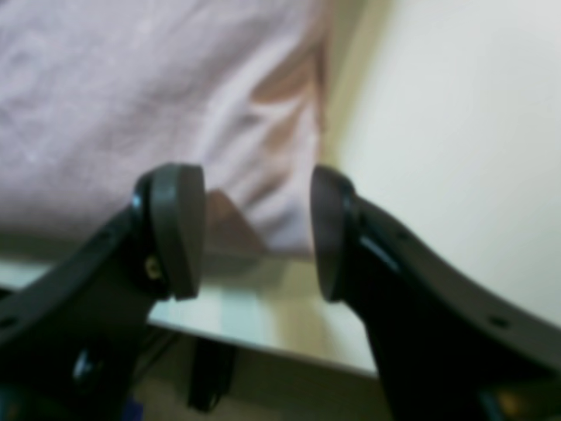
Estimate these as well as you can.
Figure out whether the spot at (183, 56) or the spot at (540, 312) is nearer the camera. Looks like the spot at (183, 56).
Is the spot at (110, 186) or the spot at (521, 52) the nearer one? It looks like the spot at (110, 186) is nearer.
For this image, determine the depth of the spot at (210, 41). 128 mm from the camera.
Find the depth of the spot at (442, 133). Roughly 159 mm.
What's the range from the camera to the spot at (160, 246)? Somewhere near 81 mm.
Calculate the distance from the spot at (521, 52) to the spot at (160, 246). 180 mm or so.
